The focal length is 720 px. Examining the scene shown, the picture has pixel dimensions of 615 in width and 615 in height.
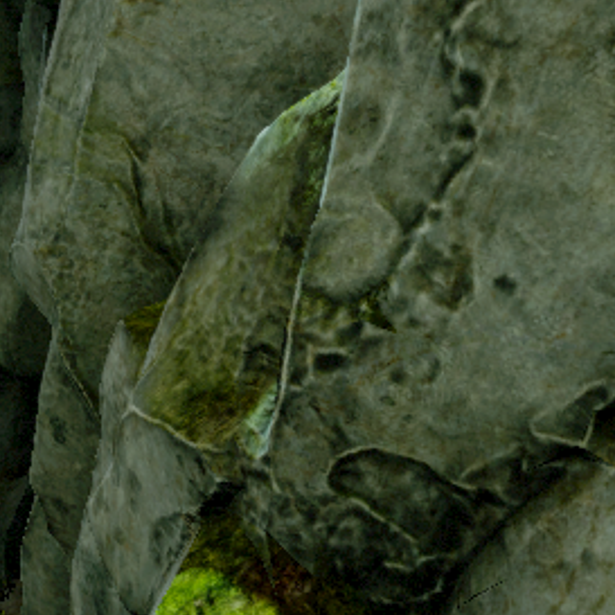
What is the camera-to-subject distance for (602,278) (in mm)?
2114

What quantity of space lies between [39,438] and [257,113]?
127 inches

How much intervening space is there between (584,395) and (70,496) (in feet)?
16.3

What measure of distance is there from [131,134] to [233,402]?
288 centimetres

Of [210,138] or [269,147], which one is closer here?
[269,147]

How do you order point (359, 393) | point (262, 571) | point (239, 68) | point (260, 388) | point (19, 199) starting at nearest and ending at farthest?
point (359, 393) → point (262, 571) → point (260, 388) → point (239, 68) → point (19, 199)

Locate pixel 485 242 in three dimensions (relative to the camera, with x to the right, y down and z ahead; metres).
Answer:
(0.49, -0.19, 2.22)

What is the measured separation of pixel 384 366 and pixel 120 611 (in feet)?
9.36

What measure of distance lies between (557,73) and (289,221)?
3.85ft

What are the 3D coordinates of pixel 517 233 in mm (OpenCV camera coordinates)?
(566, -213, 2180)

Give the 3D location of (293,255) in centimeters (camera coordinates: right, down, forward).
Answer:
(-7, -21, 290)

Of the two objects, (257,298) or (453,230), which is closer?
(453,230)

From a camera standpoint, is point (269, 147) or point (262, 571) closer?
point (262, 571)

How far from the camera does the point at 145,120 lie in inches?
195

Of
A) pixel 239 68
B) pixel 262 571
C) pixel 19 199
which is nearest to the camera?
pixel 262 571

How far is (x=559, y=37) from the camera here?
2039mm

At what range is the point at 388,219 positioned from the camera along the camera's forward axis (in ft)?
7.61

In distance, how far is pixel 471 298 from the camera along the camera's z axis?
89.1 inches

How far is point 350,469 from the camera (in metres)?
2.47

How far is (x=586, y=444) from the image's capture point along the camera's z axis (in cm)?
217

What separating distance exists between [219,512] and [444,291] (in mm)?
1219

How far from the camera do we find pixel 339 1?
4.91 meters

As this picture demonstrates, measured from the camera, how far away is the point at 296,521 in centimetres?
257
